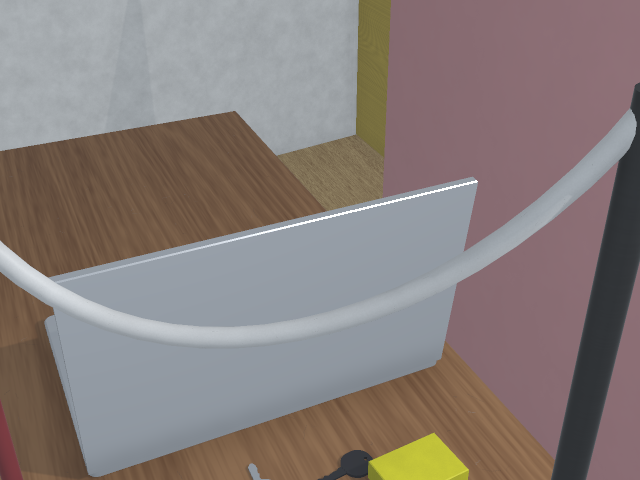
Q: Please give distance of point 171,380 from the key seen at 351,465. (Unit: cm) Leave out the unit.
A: 17.2
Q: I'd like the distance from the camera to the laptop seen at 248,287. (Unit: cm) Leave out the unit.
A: 62.4
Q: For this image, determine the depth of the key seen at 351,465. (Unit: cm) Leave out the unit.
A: 68.9
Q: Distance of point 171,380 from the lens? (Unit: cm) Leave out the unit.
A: 64.9
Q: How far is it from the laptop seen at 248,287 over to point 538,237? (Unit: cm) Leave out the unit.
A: 64.1
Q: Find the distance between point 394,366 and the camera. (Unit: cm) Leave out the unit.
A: 77.2
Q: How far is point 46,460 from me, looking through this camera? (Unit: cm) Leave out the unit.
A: 69.9
